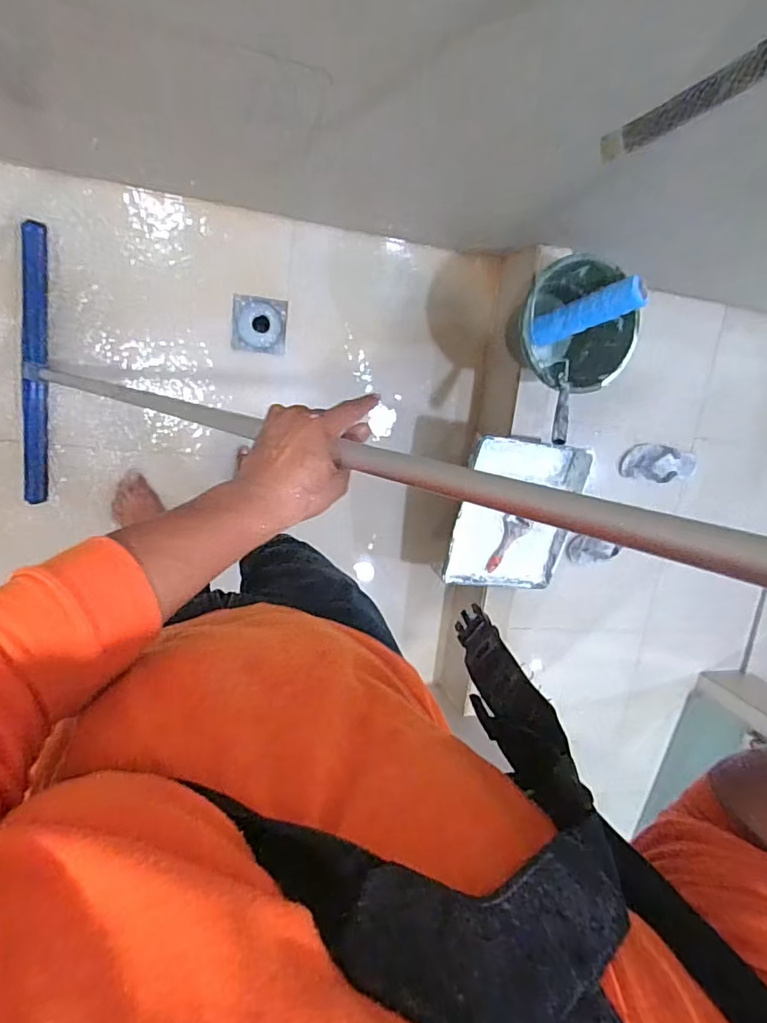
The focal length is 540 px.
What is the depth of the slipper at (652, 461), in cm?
157.3
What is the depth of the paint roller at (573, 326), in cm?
104.3
